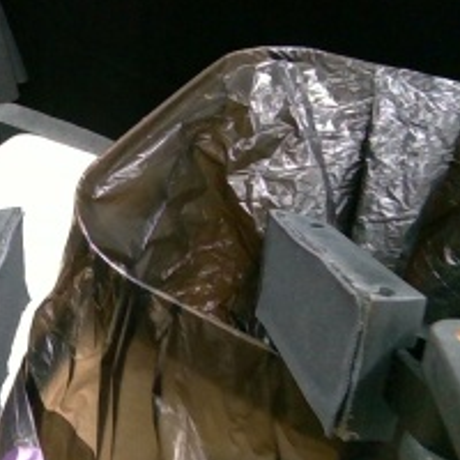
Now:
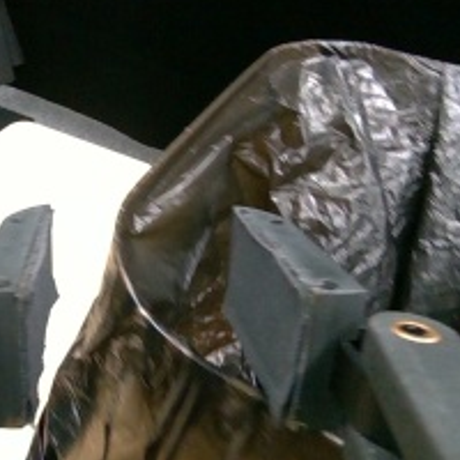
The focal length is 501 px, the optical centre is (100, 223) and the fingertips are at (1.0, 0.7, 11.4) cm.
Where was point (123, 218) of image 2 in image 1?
[84, 185]
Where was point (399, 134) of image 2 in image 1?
[339, 125]
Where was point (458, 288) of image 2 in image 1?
[393, 257]
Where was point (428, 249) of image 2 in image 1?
[366, 223]
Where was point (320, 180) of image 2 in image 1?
[270, 165]
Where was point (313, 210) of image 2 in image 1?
[264, 191]
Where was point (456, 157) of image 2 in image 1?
[387, 143]
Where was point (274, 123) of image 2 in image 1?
[229, 116]
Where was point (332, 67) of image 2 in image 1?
[281, 69]
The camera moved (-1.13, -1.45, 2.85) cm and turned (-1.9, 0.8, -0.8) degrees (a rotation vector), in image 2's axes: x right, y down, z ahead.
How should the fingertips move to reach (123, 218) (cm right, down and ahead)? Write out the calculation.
Match in image 1: (84, 185)
Lens distortion: small
With the camera's turn undone = (84, 185) rotated by (1.9, -0.8, 0.8) degrees = (78, 168)
Shift in y = 168 - 218 = -50 px
Pixels from centre = 168 - 223 = -55 px
Depth = (focal length * move down - pixels from centre * move ahead) / shift = (501 * (-1.45) - (-55) * 2.85) / (-50) = (-726.45 - (-156.75)) / (-50) = -569.7 / (-50) = 11.4 cm
Right of the camera = (x - centre x) * depth / focal length = (123 - 100) * 11.4 / 501 = 0.5 cm
Down from the camera = (y - centre y) * depth / focal length = (218 - 223) * 11.4 / 501 = -0.1 cm
Offset = (right, down, depth) - fingertips = (0.5, -0.1, 11.4) - (1.0, 0.7, 11.4) = (-0.5, -0.8, 0.0) cm
Would closing now pinch that exact spot? yes
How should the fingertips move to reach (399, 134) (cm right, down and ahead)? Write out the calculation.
Match in image 1: (339, 125)
Lens distortion: small
With the camera's turn undone = (339, 125) rotated by (1.9, -0.8, 0.8) degrees = (334, 112)
Shift in x = 334 - 399 = -65 px
Pixels from centre = 334 - 100 = 234 px
Depth = (focal length * move right - pixels from centre * move ahead) / shift = (501 * (-1.13) - 234 * 2.85) / (-65) = (-566.13 - 666.9) / (-65) = -1233.03 / (-65) = 19.0 cm
Right of the camera = (x - centre x) * depth / focal length = (399 - 100) * 19.0 / 501 = 11.3 cm
Down from the camera = (y - centre y) * depth / focal length = (134 - 223) * 19.0 / 501 = -3.4 cm
Offset = (right, down, depth) - fingertips = (11.3, -3.4, 19.0) - (1.0, 0.7, 11.4) = (10.3, -4.1, 7.6) cm
Would closing now pinch that exact spot? no
